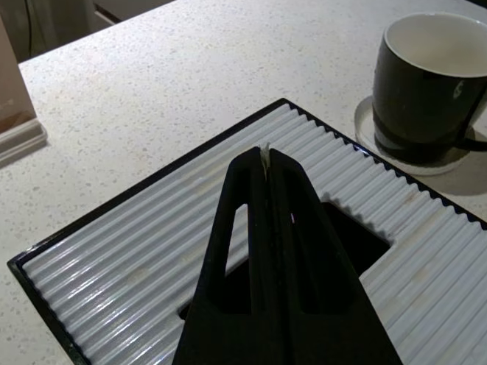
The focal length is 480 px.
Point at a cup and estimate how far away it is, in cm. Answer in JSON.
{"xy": [446, 54], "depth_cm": 38.2}
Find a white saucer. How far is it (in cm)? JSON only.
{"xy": [456, 156], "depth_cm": 40.3}
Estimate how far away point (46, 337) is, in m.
0.298
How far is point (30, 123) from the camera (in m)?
0.428
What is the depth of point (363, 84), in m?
0.482
